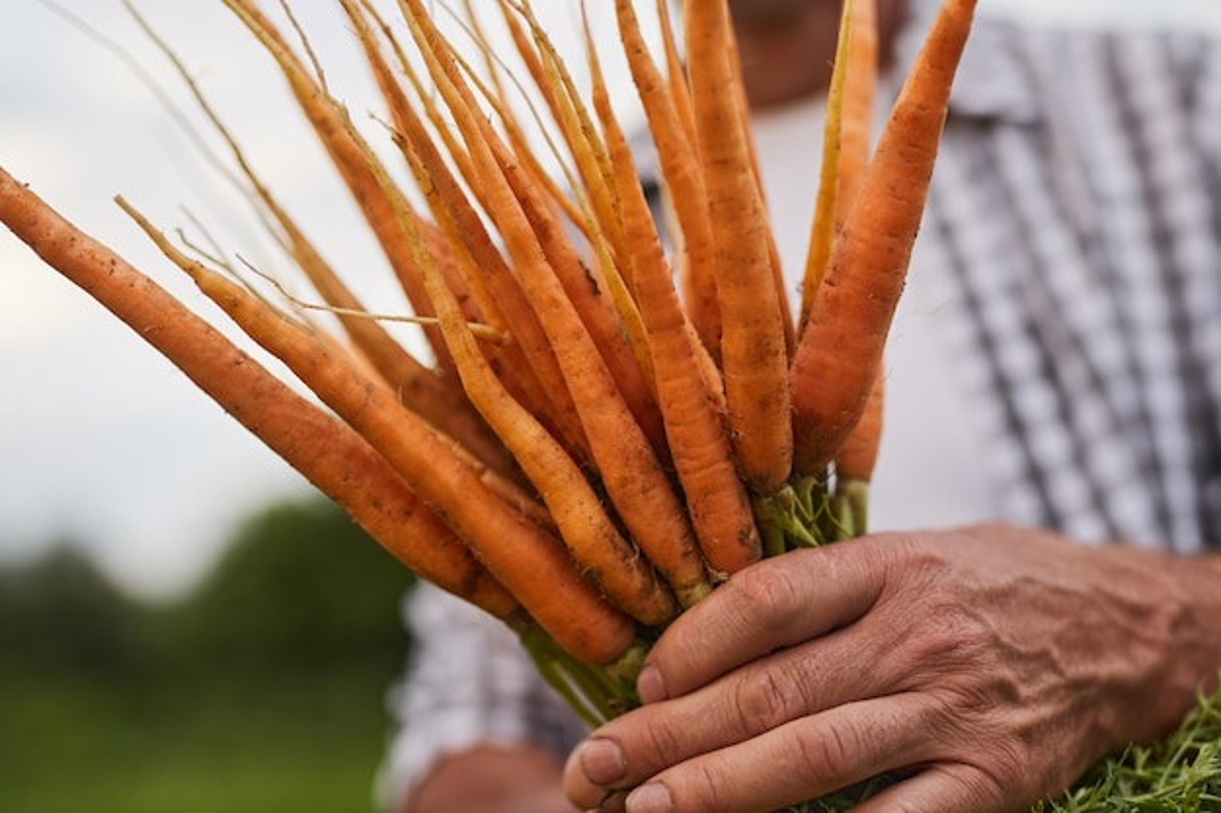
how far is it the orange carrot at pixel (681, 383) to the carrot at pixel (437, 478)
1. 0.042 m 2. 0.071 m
2. 0.071 m
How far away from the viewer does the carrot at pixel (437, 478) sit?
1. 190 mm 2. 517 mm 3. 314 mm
2. 517 mm
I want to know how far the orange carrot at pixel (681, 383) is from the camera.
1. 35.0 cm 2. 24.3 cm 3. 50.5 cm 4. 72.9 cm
3. 50.5 cm
